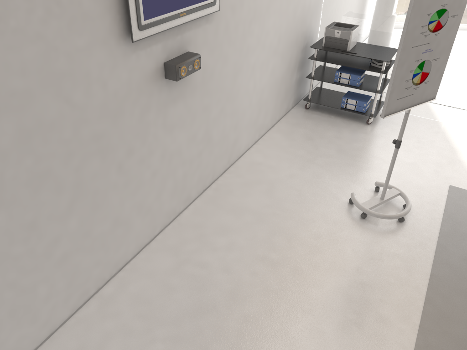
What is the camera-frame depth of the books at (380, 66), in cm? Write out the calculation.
Edge pixels: (370, 65), (387, 66)
Actual size across the line of sight ≈ 21.3 cm
Size in pixels = √((387 − 370)² + (66 − 65)²) = 17 px
Focal length ≈ 400 px
Depth = focal length × actual size ÷ size in pixels = 400 × 21.3 ÷ 17 = 501.2 cm
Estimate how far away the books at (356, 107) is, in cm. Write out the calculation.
Edge pixels: (341, 107), (368, 107)
Actual size across the line of sight ≈ 36.7 cm
Size in pixels = 368 − 341 = 27 px
Depth = focal length × actual size ÷ size in pixels = 400 × 36.7 ÷ 27 = 543.7 cm
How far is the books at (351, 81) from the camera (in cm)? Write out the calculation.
Edge pixels: (334, 81), (363, 81)
Actual size across the line of sight ≈ 37.0 cm
Size in pixels = 363 − 334 = 29 px
Depth = focal length × actual size ÷ size in pixels = 400 × 37.0 ÷ 29 = 510.3 cm
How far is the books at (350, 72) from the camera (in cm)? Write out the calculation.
Edge pixels: (335, 73), (364, 77)
Actual size across the line of sight ≈ 36.6 cm
Size in pixels = √((364 − 335)² + (77 − 73)²) = 29 px
Depth = focal length × actual size ÷ size in pixels = 400 × 36.6 ÷ 29 = 504.8 cm
